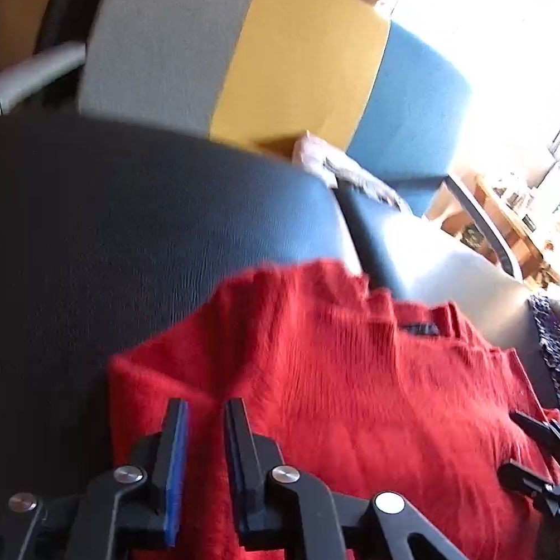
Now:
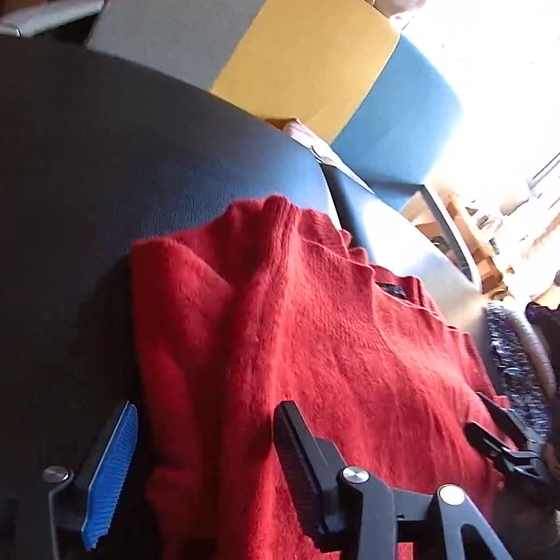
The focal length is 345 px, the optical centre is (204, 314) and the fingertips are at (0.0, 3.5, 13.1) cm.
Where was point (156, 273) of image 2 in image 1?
[127, 407]
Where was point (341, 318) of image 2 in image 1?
[355, 397]
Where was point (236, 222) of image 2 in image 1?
[224, 308]
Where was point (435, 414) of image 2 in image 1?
[468, 483]
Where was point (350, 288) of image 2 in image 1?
[367, 351]
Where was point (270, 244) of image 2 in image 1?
[256, 337]
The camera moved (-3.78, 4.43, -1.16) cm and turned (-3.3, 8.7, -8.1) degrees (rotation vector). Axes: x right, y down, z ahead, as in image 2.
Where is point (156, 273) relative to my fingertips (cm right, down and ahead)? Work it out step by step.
Same point in image 1: (127, 407)
Lens distortion: small
With the camera's turn undone = (127, 407) rotated by (3.3, -8.7, 8.1) degrees = (60, 374)
Disparity in y = 374 − 273 = 101 px
Pixels from centre = 374 − 314 = 60 px
Depth = (focal length × move down − pixels from centre × move ahead) / disparity = (345 × 4.43 − 60 × (-1.16)) / 101 = (1528.35 − (-69.6)) / 101 = 1597.95 / 101 = 15.8 cm
Right of the camera = (x − centre x) × depth / focal length = (156 − 204) × 15.8 / 345 = -2.2 cm
Down from the camera = (y − centre y) × depth / focal length = (273 − 314) × 15.8 / 345 = -1.9 cm
Offset = (right, down, depth) − fingertips = (-2.2, -1.9, 15.8) − (0.0, 3.5, 13.1) = (-2.2, -5.4, 2.7) cm
Is that point where the fingertips would close? no
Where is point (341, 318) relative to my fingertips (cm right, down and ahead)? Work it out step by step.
Same point in image 1: (355, 397)
Lens distortion: too large to triangulate
Depth by eye ≈ 18.4 cm
Right of the camera ≈ 7.7 cm
Down from the camera ≈ 0.2 cm
Offset = (right, down, depth) − fingertips = (7.7, 0.2, 18.4) − (0.0, 3.5, 13.1) = (7.7, -3.3, 5.3) cm
Is that point where the fingertips would close? no
